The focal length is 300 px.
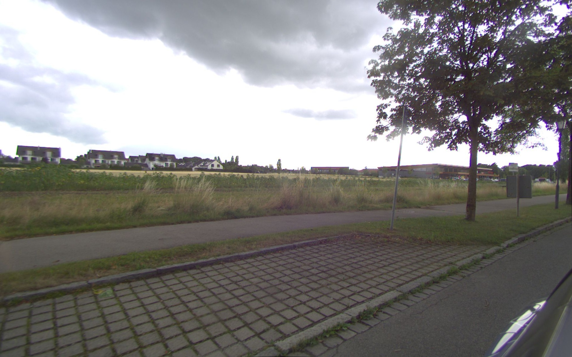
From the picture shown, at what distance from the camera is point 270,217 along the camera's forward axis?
8765mm

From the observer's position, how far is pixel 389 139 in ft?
31.9

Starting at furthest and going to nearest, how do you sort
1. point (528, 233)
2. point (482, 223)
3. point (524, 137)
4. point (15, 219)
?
point (524, 137) > point (482, 223) > point (528, 233) > point (15, 219)

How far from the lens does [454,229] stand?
725 cm

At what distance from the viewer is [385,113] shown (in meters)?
9.36

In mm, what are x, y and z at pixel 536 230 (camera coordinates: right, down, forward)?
(6642, 1388, 7734)

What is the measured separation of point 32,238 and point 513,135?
873 inches

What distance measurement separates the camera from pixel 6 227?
619 cm

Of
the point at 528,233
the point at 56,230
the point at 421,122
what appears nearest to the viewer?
the point at 56,230

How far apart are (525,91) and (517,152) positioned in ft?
38.9

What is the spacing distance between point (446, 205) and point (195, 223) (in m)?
12.7

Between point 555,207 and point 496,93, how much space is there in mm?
9879

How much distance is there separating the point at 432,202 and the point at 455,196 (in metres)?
3.65

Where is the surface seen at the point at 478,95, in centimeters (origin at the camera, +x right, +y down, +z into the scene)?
(502, -197, 754)

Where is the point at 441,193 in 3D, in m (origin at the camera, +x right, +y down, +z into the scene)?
(9.18, 1.03, 17.02)

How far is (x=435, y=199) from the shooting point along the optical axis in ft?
53.3

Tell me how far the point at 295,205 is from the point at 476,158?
5.79 m

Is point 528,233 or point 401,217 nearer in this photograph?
point 528,233

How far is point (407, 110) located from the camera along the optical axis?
8734mm

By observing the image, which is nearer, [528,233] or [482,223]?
[528,233]

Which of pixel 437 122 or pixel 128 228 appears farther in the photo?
pixel 437 122

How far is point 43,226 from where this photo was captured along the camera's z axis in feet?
21.2

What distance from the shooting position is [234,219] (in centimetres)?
815
